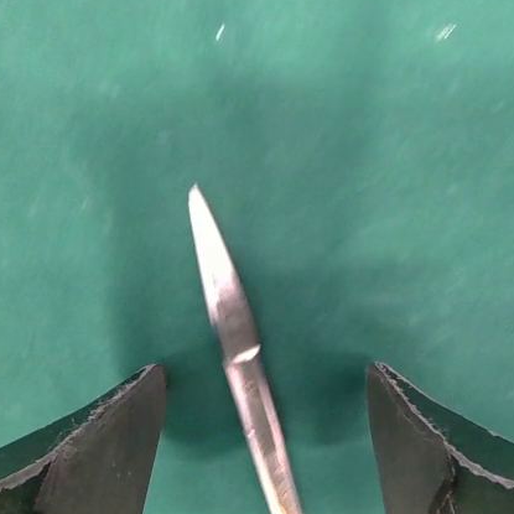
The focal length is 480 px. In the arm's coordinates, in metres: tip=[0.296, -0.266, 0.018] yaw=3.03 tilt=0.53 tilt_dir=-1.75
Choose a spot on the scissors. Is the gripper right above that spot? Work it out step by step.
Scissors: at (242, 361)
Spot straight below the gripper: (266, 366)
Error right in the image ≈ -0.007 m
Error up in the image ≈ 0.002 m
Image right, in the arm's axes = (cos(yaw), sin(yaw)) = (cos(3.03), sin(3.03)) = (-0.994, 0.111)
Image up, in the arm's axes = (-sin(yaw), cos(yaw)) = (-0.111, -0.994)
Move = error right · image right + error up · image up = -0.007 · (-0.994, 0.111) + 0.002 · (-0.111, -0.994) = (0.007, -0.003) m
Target = tip + move = (0.296, -0.266) + (0.007, -0.003) = (0.303, -0.269) m
Distance to move = √(0.007² + (-0.003)²) = 0.008 m
Lined up (within 0.02 m)? 0.008 < 0.02, so yes
